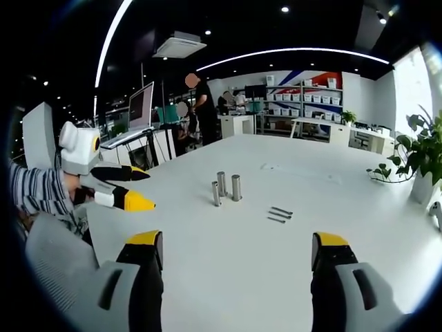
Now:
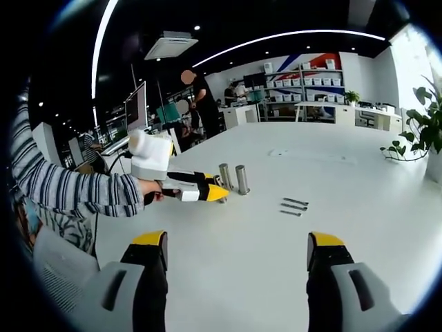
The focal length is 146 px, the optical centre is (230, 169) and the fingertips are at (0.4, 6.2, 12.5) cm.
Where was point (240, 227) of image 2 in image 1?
[232, 228]
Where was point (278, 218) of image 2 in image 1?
[266, 224]
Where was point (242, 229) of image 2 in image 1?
[234, 230]
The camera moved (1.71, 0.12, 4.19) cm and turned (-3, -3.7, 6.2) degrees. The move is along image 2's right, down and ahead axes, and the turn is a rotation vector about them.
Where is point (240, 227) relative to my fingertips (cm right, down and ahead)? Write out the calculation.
Match in image 1: (232, 228)
Lens distortion: small
Without the rotation = (232, 228) rotated by (3, 3.7, -6.2) degrees = (247, 218)
Disparity in y = 218 - 227 = -9 px, too small to triangulate
Estimated depth ≈ 24.0 cm
Right of the camera ≈ 1.8 cm
Down from the camera ≈ 10.0 cm
Offset = (right, down, depth) - fingertips = (1.8, 10.0, 24.0) - (0.4, 6.2, 12.5) = (1.4, 3.8, 11.5) cm
Would closing now pinch that exact spot? no
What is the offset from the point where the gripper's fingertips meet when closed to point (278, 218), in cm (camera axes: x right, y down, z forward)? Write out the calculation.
Match in image 1: (266, 224)
Lens distortion: small
Without the rotation = (266, 224) rotated by (3, 3.7, -6.2) degrees = (281, 212)
Disparity in y = 212 - 218 = -6 px, too small to triangulate
Estimated depth ≈ 23.8 cm
Right of the camera ≈ 8.5 cm
Down from the camera ≈ 8.6 cm
Offset = (right, down, depth) - fingertips = (8.5, 8.6, 23.8) - (0.4, 6.2, 12.5) = (8.1, 2.4, 11.3) cm
Would closing now pinch that exact spot? no
